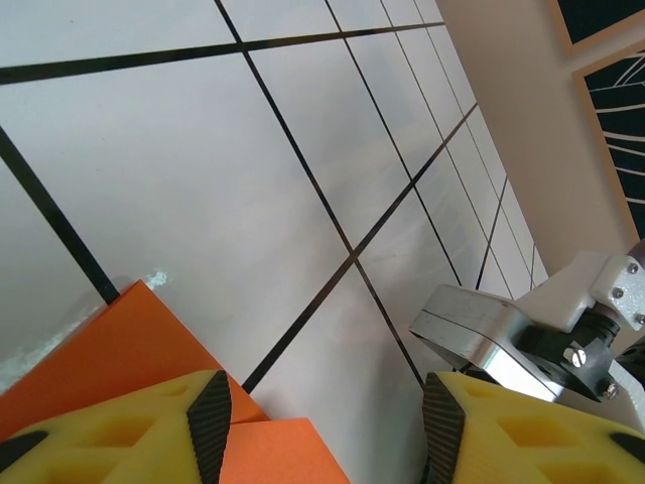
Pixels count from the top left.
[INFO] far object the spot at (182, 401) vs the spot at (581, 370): the spot at (581, 370)
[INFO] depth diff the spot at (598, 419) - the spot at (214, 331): -0.047 m
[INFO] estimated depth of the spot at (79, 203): 0.096 m
